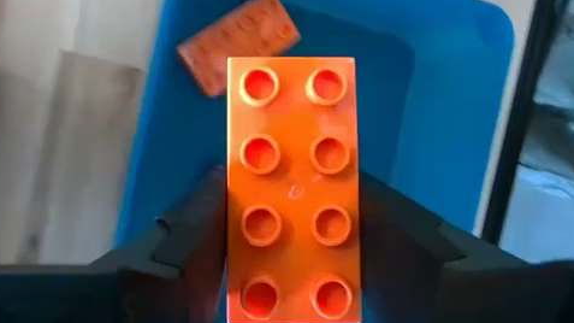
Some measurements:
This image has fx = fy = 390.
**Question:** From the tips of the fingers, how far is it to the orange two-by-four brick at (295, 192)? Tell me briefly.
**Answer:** Something like 1.9 centimeters.

